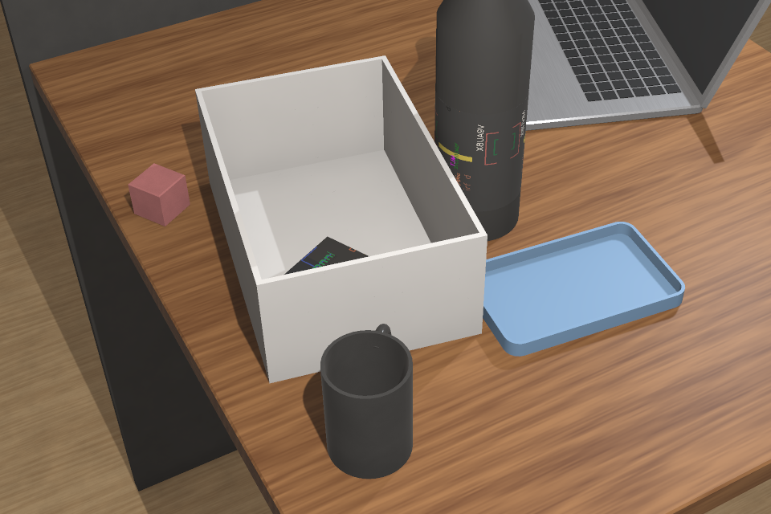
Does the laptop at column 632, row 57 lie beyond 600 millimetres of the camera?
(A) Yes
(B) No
(A) Yes
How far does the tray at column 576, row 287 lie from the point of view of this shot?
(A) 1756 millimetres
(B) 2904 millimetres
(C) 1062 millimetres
(C) 1062 millimetres
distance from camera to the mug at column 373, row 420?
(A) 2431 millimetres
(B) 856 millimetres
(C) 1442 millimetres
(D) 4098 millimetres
(B) 856 millimetres
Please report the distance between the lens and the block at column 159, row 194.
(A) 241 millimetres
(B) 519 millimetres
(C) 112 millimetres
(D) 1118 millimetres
(D) 1118 millimetres
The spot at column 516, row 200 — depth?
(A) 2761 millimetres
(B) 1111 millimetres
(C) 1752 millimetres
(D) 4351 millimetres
(B) 1111 millimetres
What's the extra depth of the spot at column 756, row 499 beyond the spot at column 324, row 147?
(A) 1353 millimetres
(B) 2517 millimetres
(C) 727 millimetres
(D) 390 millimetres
(C) 727 millimetres
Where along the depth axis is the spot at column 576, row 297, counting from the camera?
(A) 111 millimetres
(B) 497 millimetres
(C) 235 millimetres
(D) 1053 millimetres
(D) 1053 millimetres
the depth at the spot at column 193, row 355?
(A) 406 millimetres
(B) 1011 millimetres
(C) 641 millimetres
(B) 1011 millimetres
